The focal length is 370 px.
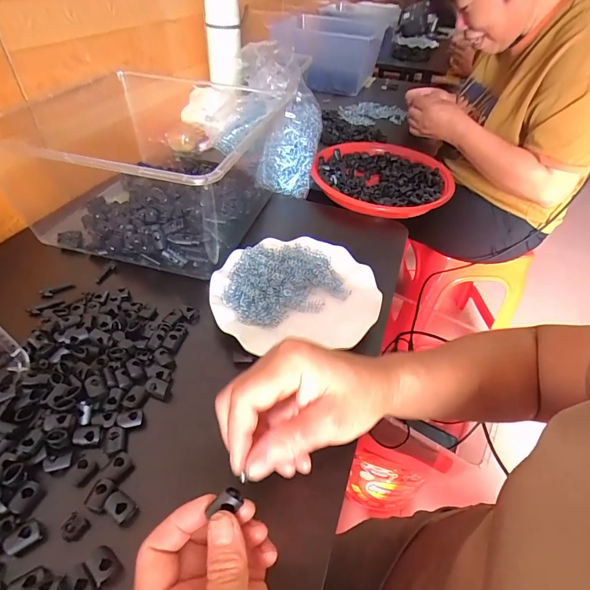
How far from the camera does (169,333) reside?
1.221 feet

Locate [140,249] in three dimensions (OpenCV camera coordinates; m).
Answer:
(-0.182, -0.053, 0.429)

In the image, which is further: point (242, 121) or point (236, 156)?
point (242, 121)

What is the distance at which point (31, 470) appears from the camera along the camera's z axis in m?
0.275

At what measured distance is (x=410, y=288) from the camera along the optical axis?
1.144 metres

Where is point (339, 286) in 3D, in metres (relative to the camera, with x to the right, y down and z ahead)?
(0.053, -0.011, 0.431)

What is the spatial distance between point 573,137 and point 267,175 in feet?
1.783

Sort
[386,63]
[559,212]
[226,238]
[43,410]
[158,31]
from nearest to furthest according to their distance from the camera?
[43,410]
[226,238]
[158,31]
[559,212]
[386,63]

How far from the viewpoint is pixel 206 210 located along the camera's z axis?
44.1 cm

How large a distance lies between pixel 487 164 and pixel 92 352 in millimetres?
777

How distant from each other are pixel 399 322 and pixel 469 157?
460mm

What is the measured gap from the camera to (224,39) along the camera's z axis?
27.81 inches

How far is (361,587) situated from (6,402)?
15.71 inches

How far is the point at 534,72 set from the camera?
69.0 cm

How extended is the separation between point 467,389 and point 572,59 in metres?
0.666

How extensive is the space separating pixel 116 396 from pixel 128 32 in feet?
1.805

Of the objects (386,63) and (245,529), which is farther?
(386,63)

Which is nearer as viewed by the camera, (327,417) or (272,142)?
(327,417)

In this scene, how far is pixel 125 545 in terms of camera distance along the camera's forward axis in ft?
0.836

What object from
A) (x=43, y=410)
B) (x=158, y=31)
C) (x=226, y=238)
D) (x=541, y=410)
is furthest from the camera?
(x=158, y=31)

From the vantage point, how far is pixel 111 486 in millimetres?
269

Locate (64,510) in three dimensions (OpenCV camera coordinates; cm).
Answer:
(-16.7, 15.6, 26.6)

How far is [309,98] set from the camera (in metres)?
0.644
